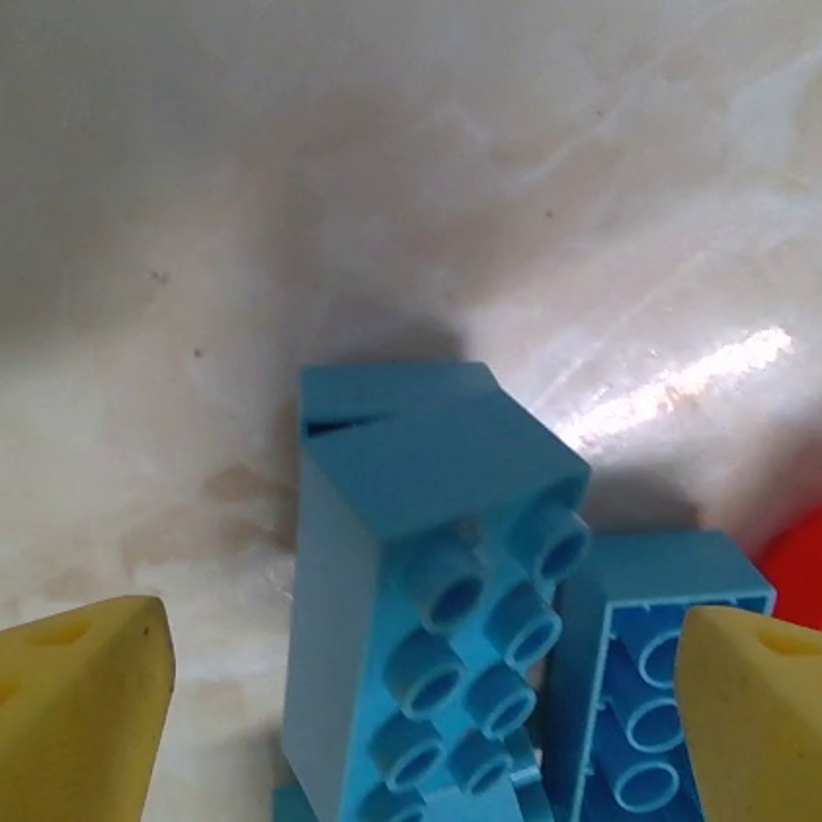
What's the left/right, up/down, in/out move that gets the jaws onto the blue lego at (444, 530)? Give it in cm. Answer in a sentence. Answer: Your fingertips get to the blue lego at (444, 530) if you move the hand 0.2 centimeters to the right, 1.7 centimeters up and 0.0 centimeters back.
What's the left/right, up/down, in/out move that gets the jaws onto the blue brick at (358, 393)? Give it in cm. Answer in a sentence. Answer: Your fingertips get to the blue brick at (358, 393) if you move the hand 1.1 centimeters to the left, 1.6 centimeters up and 3.4 centimeters forward.
